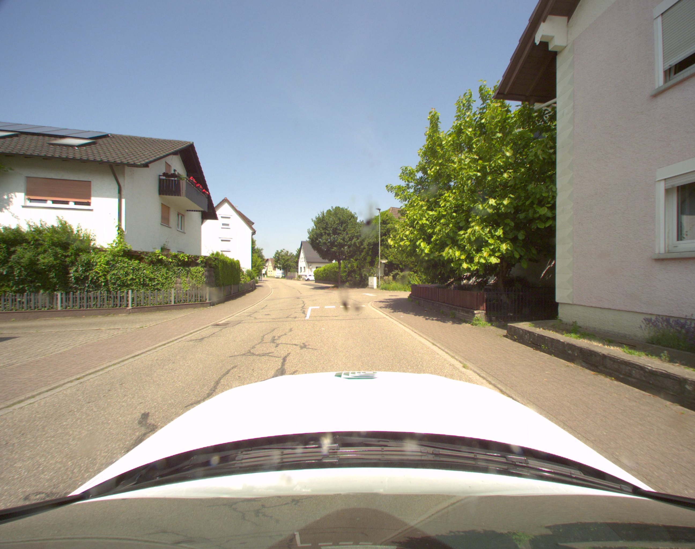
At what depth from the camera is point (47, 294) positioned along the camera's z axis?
9.79m

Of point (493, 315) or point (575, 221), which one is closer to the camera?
point (575, 221)

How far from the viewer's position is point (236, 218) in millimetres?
28923

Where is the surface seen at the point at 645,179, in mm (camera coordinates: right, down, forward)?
(4930, -1554, 4376)

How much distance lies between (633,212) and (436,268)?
5.92m

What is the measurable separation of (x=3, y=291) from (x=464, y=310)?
636 inches

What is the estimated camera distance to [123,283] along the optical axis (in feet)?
34.5

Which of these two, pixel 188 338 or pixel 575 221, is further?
pixel 188 338

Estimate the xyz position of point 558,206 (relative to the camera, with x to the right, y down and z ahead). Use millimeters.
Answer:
(4734, -1503, 5977)

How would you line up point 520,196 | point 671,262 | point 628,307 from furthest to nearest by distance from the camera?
point 520,196, point 628,307, point 671,262

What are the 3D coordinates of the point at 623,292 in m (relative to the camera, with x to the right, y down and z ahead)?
(4.90, 0.35, 4.70)

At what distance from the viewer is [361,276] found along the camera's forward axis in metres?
29.7

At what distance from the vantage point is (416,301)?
12.5m

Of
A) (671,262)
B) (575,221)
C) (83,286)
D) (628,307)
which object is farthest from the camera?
(83,286)

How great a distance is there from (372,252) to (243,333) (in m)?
24.9

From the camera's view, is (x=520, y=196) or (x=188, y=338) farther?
(x=520, y=196)

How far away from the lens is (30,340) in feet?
20.7

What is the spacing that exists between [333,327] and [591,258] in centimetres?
613

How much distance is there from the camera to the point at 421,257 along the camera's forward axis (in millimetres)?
8784

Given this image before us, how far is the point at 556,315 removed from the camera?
556cm

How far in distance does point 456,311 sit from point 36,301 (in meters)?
15.2

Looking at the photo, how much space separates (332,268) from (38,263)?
28.7 m

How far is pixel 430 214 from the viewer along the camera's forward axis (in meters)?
8.36
